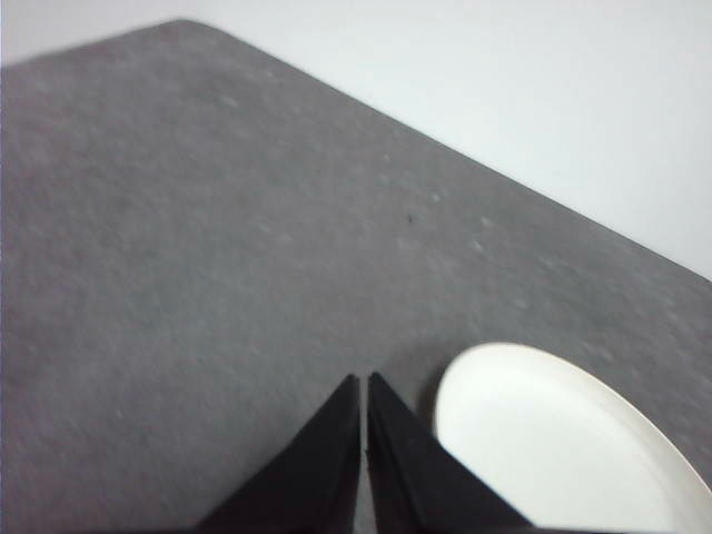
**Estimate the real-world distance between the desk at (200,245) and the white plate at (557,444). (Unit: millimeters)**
~260mm

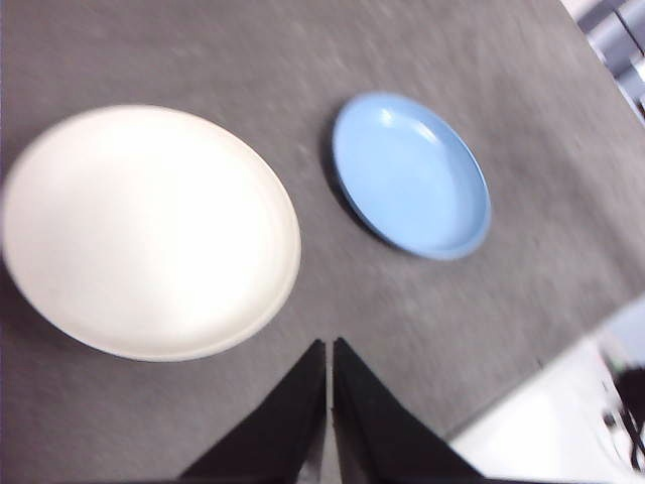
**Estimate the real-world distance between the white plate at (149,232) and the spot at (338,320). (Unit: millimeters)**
~169mm

